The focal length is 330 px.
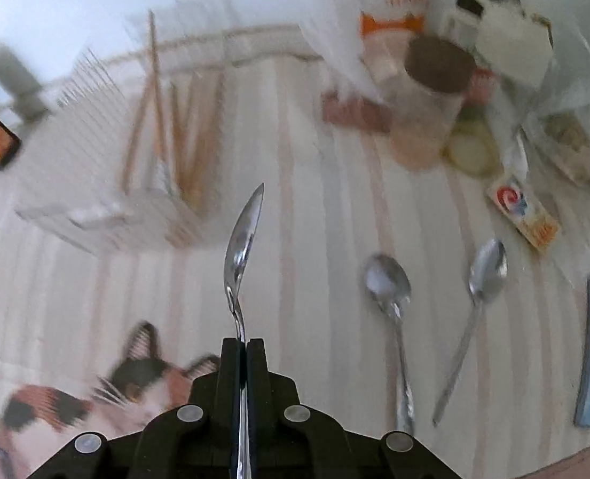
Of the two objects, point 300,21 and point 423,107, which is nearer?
point 423,107

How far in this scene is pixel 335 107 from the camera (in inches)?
12.89

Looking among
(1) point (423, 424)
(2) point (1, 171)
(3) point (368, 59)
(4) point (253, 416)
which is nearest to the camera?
(4) point (253, 416)

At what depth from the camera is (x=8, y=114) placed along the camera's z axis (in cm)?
36.0

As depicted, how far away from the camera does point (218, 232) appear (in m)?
0.285

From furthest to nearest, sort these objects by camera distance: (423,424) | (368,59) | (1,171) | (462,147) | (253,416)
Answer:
(1,171)
(462,147)
(368,59)
(423,424)
(253,416)

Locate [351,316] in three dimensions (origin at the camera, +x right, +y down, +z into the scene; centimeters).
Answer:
(4.6, 6.1, 25.6)

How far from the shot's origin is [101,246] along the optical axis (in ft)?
0.883

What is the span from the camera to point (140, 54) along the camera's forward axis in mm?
342

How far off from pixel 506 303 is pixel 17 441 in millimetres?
522

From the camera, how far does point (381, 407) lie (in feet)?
0.753

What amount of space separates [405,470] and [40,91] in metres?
0.565

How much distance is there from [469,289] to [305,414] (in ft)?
0.801

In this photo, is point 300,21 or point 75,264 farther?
point 300,21

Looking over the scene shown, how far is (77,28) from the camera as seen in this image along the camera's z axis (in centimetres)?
27.7

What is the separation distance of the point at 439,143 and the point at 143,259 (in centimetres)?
29.2

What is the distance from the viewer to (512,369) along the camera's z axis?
0.233 m

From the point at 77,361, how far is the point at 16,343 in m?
0.100

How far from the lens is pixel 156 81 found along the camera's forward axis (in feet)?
1.186

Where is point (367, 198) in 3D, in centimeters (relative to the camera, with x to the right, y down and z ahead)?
(6.6, -3.8, 29.4)

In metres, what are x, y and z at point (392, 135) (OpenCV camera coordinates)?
(0.101, -0.106, 0.314)

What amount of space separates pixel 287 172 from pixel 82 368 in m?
0.270

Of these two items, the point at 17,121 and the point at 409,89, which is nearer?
the point at 409,89
